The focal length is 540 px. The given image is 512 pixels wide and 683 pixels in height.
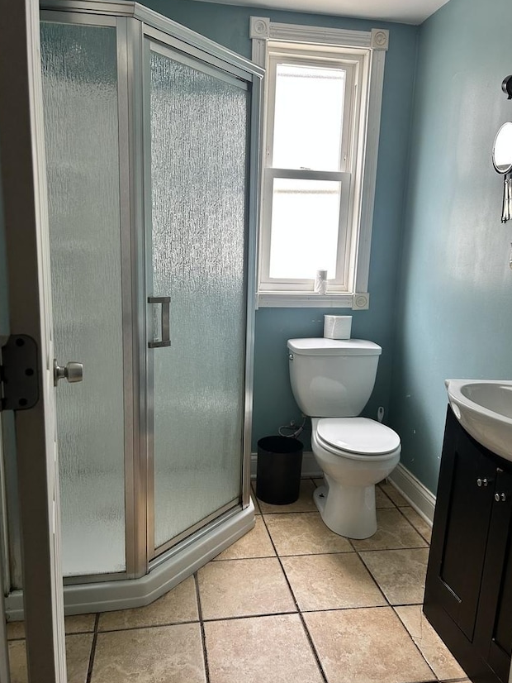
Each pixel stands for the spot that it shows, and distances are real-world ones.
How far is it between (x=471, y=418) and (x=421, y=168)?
1.62 meters

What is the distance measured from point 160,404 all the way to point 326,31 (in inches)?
77.3

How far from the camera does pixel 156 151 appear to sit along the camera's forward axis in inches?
70.4

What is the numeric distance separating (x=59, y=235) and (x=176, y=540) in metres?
1.21

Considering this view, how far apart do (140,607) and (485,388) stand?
1.40 m

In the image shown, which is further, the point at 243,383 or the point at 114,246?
the point at 243,383

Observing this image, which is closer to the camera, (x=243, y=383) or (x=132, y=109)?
(x=132, y=109)

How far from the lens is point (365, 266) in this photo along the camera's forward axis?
9.38 ft

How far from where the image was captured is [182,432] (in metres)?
2.08

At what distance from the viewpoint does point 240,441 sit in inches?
93.6

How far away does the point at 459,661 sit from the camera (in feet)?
5.55

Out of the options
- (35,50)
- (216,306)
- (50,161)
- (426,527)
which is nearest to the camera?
(35,50)

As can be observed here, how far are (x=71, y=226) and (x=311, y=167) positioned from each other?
1.54 metres

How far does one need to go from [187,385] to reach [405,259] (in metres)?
1.43

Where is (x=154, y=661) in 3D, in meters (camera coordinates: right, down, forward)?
(-0.32, 0.99, 1.68)

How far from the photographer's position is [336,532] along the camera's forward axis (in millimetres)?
2454

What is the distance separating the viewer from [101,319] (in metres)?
1.78

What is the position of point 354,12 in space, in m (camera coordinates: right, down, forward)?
(0.47, -1.56, 2.58)

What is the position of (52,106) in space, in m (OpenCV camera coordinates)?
(-0.60, -0.70, 1.61)

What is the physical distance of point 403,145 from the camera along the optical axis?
2.80 metres

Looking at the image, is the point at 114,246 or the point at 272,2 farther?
the point at 272,2

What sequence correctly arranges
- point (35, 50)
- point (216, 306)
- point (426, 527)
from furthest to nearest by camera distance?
point (426, 527) → point (216, 306) → point (35, 50)

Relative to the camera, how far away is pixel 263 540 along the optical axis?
2382mm
